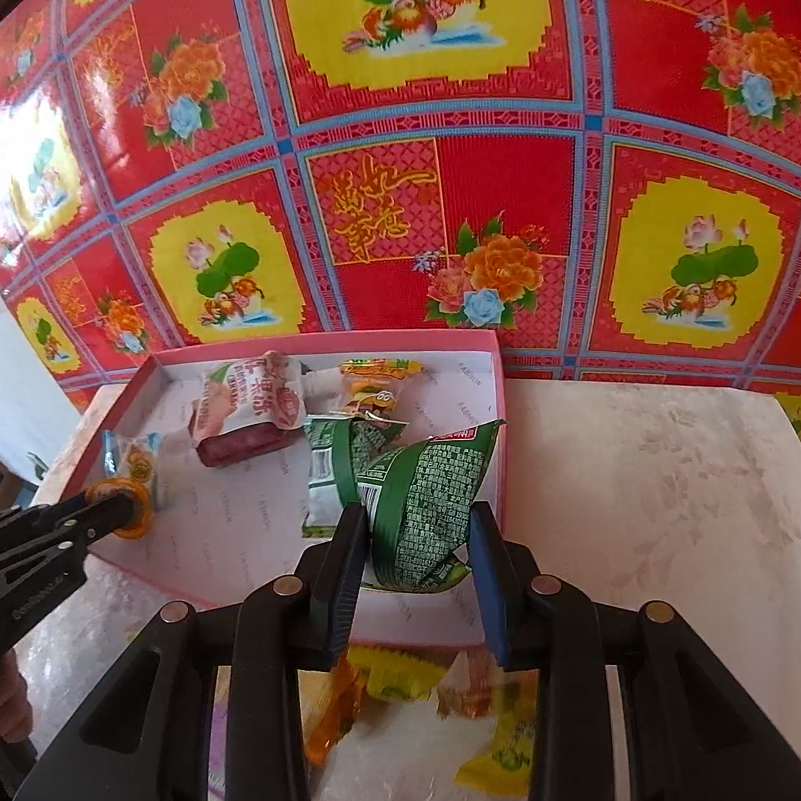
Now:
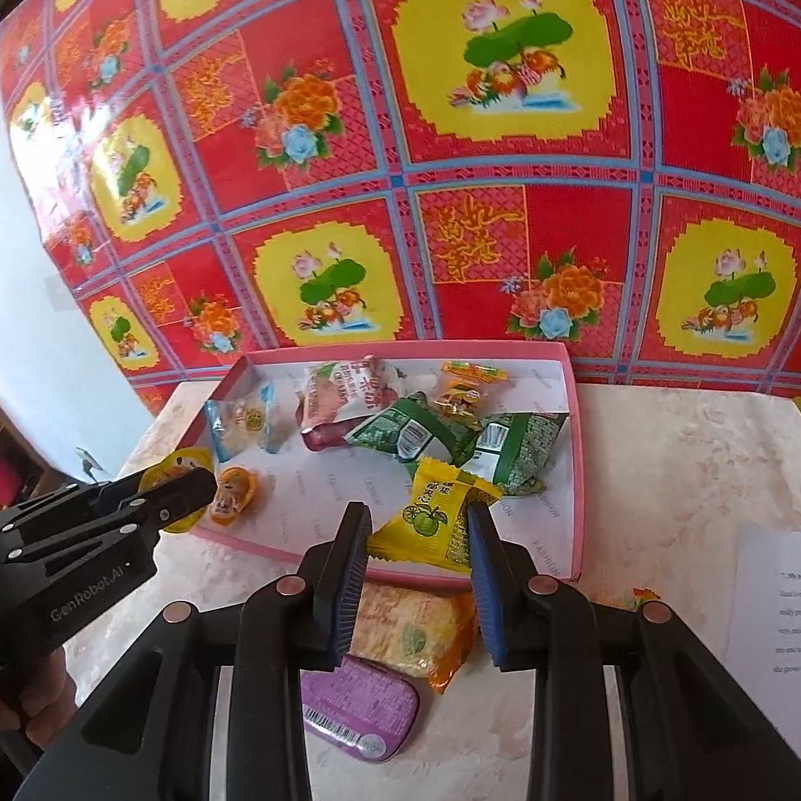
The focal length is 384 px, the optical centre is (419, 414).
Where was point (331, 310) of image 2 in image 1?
[229, 302]
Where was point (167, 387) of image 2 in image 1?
[91, 390]
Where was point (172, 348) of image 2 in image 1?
[90, 349]
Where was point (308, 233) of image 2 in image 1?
[197, 216]
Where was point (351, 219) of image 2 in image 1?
[239, 196]
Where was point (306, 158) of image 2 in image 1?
[191, 132]
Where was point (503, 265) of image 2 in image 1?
[414, 239]
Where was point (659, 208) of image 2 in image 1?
[611, 162]
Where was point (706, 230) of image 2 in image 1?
[672, 191]
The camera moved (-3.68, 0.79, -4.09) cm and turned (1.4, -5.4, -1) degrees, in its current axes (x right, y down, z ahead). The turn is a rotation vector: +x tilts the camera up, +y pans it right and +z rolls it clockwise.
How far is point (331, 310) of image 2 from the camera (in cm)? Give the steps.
In image 1: (229, 302)
Lens distortion: too large to triangulate
Depth ~ 28.2 cm
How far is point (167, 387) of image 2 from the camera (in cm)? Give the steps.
In image 1: (91, 390)
Lens distortion: too large to triangulate
Depth ~ 40.2 cm
